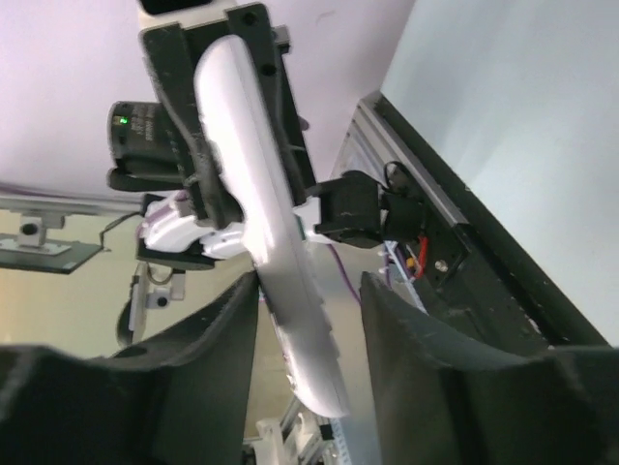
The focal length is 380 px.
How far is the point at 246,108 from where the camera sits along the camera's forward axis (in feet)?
0.407

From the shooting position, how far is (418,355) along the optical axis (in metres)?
0.070

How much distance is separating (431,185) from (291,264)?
424 mm

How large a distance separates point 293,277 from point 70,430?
92 millimetres

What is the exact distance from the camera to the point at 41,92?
0.586 metres

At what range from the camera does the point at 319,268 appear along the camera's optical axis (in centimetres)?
87.3

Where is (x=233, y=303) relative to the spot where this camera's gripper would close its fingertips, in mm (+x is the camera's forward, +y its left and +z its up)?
(-45, 21, -2)

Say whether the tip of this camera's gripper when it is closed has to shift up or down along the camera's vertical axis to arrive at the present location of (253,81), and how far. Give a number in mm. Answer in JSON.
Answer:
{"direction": "up", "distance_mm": 68}

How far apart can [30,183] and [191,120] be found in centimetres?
70.5

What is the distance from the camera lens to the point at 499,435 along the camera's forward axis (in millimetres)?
47

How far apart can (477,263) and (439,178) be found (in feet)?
0.453

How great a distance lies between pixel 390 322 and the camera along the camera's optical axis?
95 millimetres

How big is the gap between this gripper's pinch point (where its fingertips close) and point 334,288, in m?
0.653

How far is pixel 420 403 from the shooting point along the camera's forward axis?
0.069 m

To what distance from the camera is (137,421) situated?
54 millimetres

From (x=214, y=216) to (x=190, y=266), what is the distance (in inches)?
16.77

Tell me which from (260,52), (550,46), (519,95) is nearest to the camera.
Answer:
(260,52)

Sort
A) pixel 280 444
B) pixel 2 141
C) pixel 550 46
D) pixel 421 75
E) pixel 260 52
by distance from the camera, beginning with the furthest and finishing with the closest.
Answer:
pixel 280 444, pixel 2 141, pixel 421 75, pixel 550 46, pixel 260 52

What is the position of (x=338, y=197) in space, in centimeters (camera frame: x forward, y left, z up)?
(46.5, -3.1, 4.6)

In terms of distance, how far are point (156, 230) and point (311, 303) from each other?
381 mm

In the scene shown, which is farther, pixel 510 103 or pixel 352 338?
pixel 352 338

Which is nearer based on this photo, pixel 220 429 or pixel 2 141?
pixel 220 429

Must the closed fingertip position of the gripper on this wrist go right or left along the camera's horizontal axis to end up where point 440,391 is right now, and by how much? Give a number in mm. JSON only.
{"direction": "right", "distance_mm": 21}

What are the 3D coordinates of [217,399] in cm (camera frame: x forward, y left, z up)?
(8.4, 2.2, -3.7)

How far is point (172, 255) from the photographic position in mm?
514

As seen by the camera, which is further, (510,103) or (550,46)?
(510,103)

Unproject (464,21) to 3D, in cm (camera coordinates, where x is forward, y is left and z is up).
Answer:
(46.8, -18.9, 26.6)
